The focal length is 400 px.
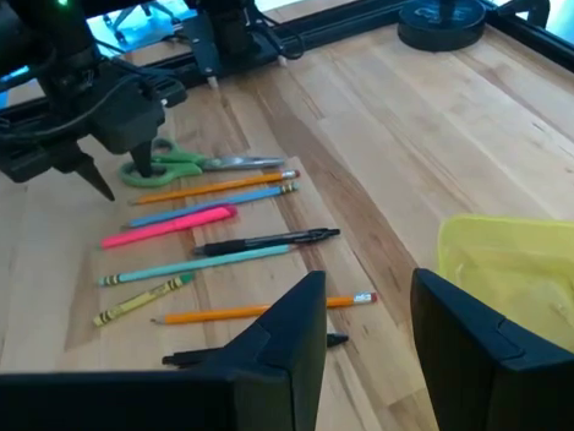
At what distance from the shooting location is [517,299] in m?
0.291

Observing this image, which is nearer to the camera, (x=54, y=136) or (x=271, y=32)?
(x=54, y=136)

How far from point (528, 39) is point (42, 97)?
2.265ft

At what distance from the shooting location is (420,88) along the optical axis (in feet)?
1.621

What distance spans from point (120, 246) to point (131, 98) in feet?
0.477

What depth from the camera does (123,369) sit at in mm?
324

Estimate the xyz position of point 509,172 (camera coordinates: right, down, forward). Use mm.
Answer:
(224, -44, 376)

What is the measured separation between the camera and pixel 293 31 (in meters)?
0.622

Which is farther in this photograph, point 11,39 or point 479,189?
point 479,189

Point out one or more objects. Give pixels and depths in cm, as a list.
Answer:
- black pen [269, 241]: 37.2 cm

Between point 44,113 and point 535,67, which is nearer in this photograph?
point 535,67

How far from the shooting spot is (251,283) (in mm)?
352

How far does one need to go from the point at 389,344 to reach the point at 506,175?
8.41 inches

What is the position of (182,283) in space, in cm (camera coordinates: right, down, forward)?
(-9.1, 6.1, 36.4)

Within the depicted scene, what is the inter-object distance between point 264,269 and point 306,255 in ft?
0.129

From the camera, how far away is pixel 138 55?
680 mm

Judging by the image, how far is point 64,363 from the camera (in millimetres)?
338

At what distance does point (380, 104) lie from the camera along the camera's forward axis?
0.488 m
